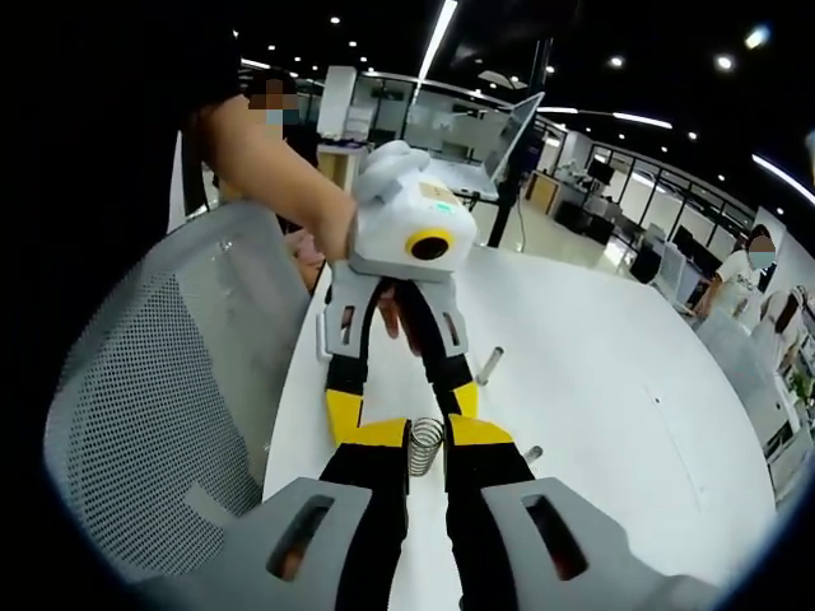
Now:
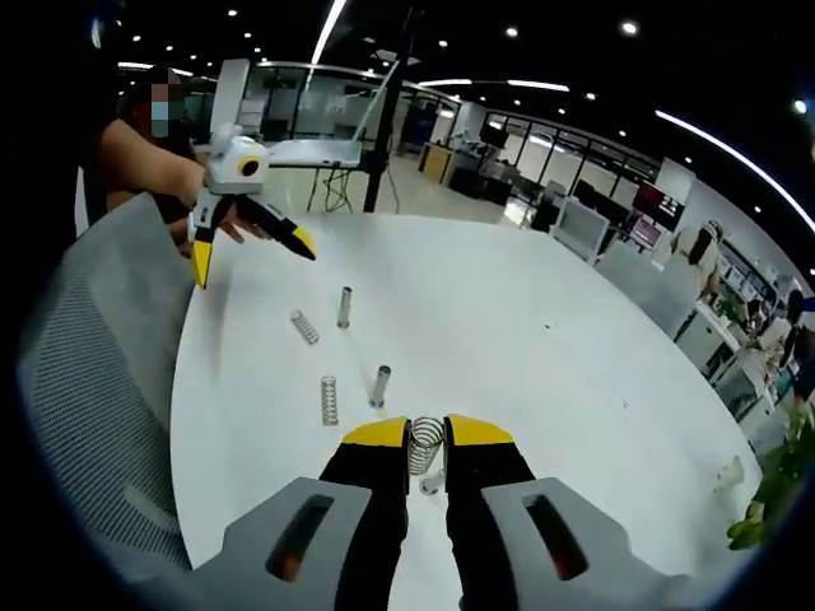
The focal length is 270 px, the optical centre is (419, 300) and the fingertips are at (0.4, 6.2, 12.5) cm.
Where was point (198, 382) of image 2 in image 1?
[300, 409]
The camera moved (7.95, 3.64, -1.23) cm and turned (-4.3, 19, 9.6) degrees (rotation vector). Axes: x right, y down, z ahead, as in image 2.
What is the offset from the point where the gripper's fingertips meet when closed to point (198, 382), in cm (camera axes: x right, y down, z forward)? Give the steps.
Same point in image 1: (300, 409)
Lens distortion: too large to triangulate
Depth by eye ≈ 20.8 cm
Right of the camera ≈ -23.9 cm
Down from the camera ≈ 8.9 cm
Offset = (right, down, depth) − fingertips = (-23.9, 8.9, 20.8) − (0.4, 6.2, 12.5) = (-24.3, 2.7, 8.3) cm
Would closing now pinch that exact spot? no
